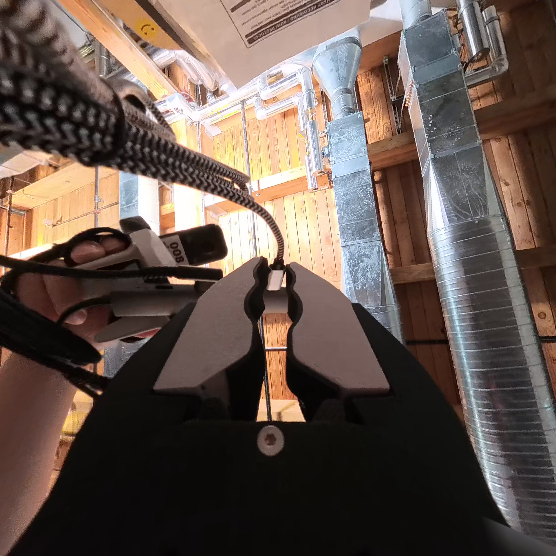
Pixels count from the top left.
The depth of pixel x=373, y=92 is 2.63 m.
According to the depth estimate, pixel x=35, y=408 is 0.20 m from the camera.
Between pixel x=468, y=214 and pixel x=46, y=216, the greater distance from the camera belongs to pixel x=46, y=216.
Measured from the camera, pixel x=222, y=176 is 0.10 m away.
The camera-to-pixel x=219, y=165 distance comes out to 0.10 m.
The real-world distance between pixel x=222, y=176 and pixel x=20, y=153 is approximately 5.64 m.
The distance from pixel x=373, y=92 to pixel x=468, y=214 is 1.97 m.
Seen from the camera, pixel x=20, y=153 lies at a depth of 3.62 m.
